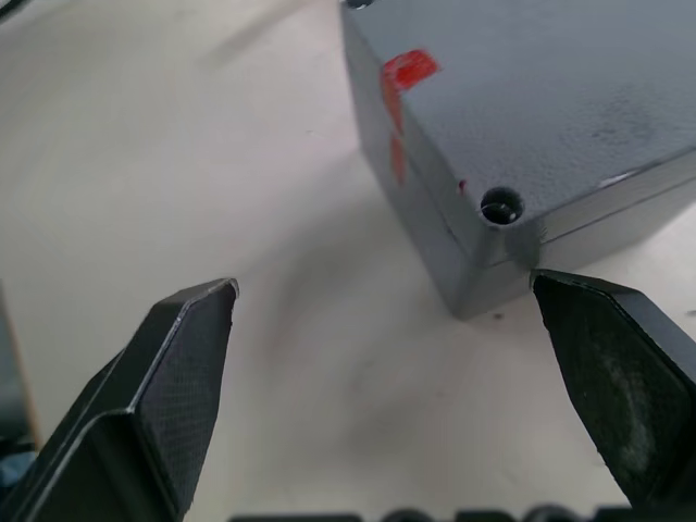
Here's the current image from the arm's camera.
**Question:** How far is point <355, 410> from me, looking through this camera?
(1) 11.4 centimetres
(2) 5.4 centimetres
(3) 24.2 centimetres
**Answer:** (1)

**Question:** I need to know which is nearer the camera, point <300, 156> or point <165, 336>.
(1) point <165, 336>
(2) point <300, 156>
**Answer:** (1)

**Question:** Which is at less depth: point <289, 364> or point <236, 219>?
(1) point <289, 364>
(2) point <236, 219>
**Answer:** (1)

**Question:** I'd like the distance from the camera to point <622, 72>.
(1) 8.4 centimetres
(2) 16.5 centimetres
**Answer:** (1)

**Question:** Depth to point <422, 364>, please.
(1) 11.7 centimetres
(2) 6.7 centimetres
**Answer:** (1)

**Question:** Please determine how far apart point <622, 72> and point <300, 156> are.
(1) 10.1 centimetres
(2) 5.7 centimetres
**Answer:** (1)

